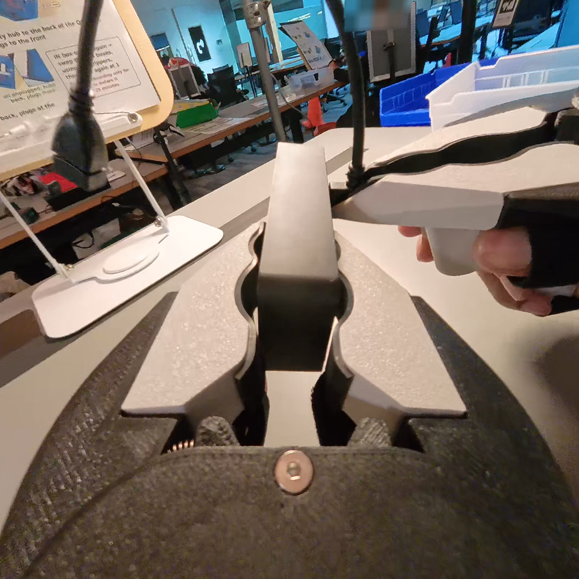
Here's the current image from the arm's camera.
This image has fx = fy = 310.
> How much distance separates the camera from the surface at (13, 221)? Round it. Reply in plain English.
The image puts the surface at (13, 221) at a depth of 53 in.
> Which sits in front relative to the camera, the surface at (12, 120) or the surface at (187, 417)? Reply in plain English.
Between the surface at (12, 120) and the surface at (187, 417), the one more in the foreground is the surface at (187, 417).
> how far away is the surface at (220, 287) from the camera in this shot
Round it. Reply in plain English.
The distance from the camera to the surface at (220, 287) is 4 in.
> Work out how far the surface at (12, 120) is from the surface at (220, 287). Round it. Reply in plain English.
From the surface at (12, 120) to the surface at (220, 287) it is 16 in.
